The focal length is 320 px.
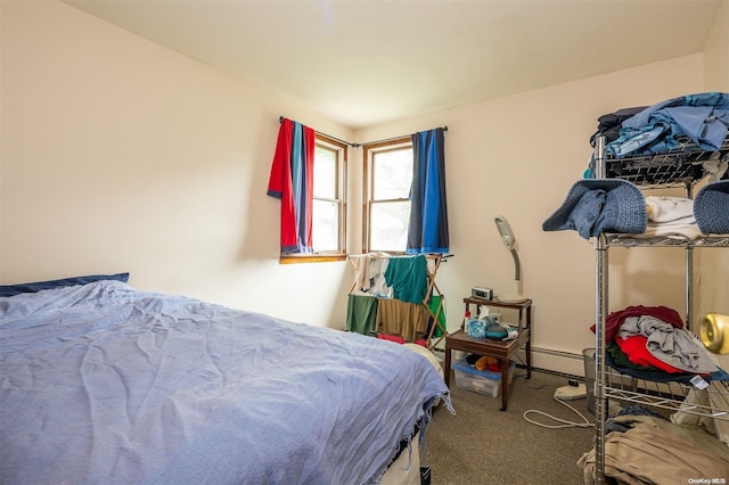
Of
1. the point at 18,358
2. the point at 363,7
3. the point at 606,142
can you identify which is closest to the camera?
the point at 18,358

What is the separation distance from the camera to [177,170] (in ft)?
8.16

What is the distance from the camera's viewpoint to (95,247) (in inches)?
81.7

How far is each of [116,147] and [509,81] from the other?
10.2ft

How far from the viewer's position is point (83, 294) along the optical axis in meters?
1.72

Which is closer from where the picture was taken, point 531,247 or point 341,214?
point 531,247

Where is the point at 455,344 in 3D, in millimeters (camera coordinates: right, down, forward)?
(669, 754, 2402)

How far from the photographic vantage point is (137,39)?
2.27m

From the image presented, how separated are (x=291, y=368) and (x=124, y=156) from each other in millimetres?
2068

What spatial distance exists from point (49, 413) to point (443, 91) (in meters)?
3.27

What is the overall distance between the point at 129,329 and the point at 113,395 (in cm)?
67

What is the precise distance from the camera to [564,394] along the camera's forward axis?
7.68 ft

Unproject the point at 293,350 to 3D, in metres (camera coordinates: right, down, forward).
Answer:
(-0.27, 0.40, 1.22)

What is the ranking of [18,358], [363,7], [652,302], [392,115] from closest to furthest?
1. [18,358]
2. [363,7]
3. [652,302]
4. [392,115]

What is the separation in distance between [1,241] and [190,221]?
3.36 feet

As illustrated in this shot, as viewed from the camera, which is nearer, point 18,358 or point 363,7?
point 18,358

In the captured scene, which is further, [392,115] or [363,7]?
[392,115]

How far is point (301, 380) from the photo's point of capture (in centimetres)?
95

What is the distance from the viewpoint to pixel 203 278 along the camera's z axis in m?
2.65

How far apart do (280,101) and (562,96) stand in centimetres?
261

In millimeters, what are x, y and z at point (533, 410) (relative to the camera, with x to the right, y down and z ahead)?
(1140, 1132, 2189)

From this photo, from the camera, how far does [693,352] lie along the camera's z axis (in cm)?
133

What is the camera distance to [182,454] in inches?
24.8
